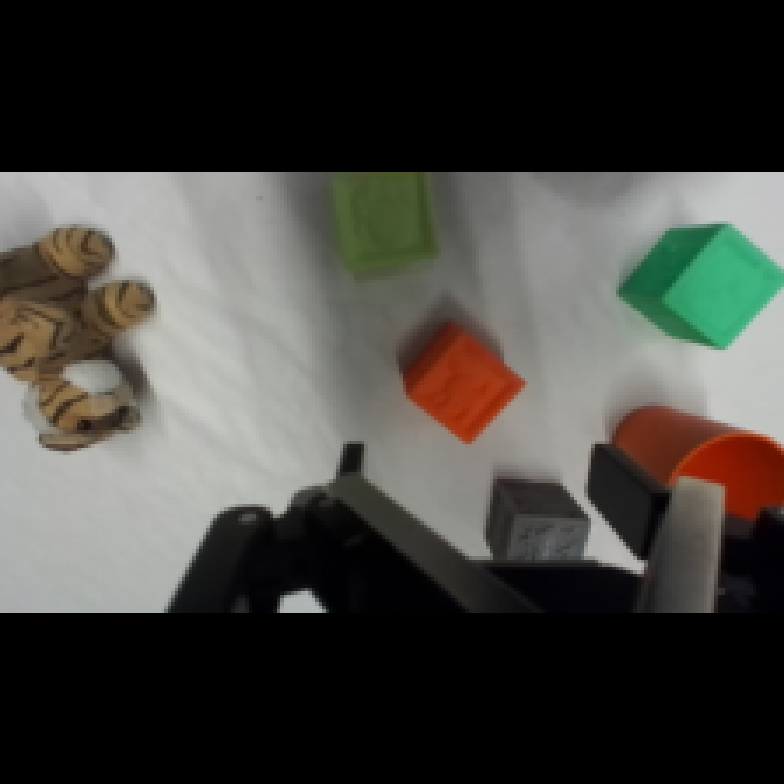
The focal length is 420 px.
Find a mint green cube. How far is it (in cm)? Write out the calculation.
Position in the image: (701, 285)
Edge pixels: (656, 242), (747, 324)
Size in pixels = sqrt((747 - 656)^2 + (324 - 242)^2) = 122 px
True size: about 7.8 cm
Depth = focal length * true size / size in pixels = 420 * 7.8 / 122 = 26.9 cm
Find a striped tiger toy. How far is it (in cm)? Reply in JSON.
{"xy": [71, 334], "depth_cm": 23.4}
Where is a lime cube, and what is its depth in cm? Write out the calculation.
Position in the image: (386, 222)
Edge pixels: (338, 226), (432, 214)
Size in pixels = sqrt((432 - 338)^2 + (226 - 214)^2) = 95 px
True size: about 5.3 cm
Depth = focal length * true size / size in pixels = 420 * 5.3 / 95 = 23.4 cm
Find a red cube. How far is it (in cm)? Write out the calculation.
Position in the image: (463, 379)
Edge pixels: (432, 418), (488, 351)
Size in pixels = sqrt((488 - 432)^2 + (418 - 351)^2) = 87 px
True size: about 5.5 cm
Depth = focal length * true size / size in pixels = 420 * 5.5 / 87 = 26.6 cm
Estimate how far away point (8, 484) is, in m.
0.326
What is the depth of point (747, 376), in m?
0.327
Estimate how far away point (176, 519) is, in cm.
34.0
